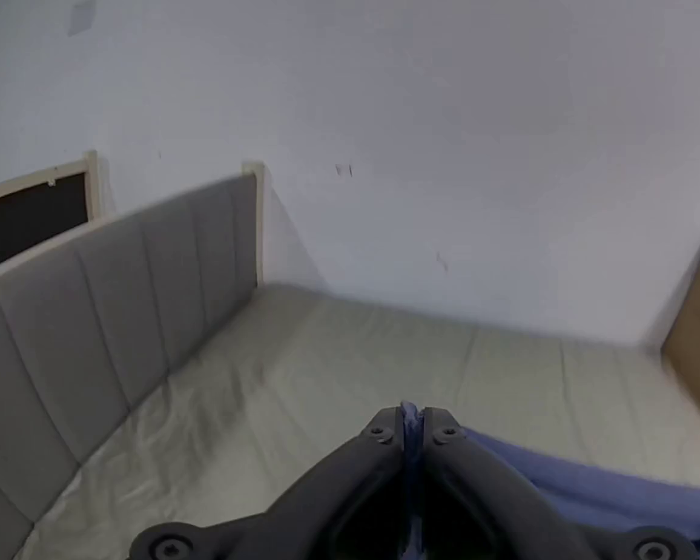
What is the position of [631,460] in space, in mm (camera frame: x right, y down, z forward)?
(596, 421, 513)

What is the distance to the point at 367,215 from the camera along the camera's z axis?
1.02 metres

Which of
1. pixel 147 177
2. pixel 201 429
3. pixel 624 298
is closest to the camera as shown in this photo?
pixel 201 429

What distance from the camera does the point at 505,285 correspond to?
99.0 cm

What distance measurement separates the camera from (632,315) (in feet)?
2.98

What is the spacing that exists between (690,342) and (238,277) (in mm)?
1495

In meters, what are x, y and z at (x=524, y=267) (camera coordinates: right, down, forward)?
(0.527, -0.036, 0.952)

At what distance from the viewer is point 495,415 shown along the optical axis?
67.9cm

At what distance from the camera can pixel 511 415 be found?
2.222ft

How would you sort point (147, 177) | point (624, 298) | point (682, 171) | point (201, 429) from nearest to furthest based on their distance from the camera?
point (201, 429)
point (682, 171)
point (624, 298)
point (147, 177)

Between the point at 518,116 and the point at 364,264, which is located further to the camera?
the point at 364,264

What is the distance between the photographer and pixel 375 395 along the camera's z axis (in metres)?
0.73

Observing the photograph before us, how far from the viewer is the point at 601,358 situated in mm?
866

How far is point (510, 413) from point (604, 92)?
90.4 centimetres

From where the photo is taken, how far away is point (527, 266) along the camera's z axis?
948 millimetres

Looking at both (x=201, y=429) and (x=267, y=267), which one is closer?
(x=201, y=429)

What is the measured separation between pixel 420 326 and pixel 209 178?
84.6cm

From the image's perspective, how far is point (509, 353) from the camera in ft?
2.91

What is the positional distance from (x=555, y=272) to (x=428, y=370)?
0.52 meters

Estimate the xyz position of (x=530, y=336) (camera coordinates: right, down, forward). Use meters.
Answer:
(0.567, 0.187, 0.979)

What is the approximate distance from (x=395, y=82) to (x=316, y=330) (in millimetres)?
715

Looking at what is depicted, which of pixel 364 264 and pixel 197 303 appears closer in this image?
pixel 197 303

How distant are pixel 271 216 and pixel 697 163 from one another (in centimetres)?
141.3
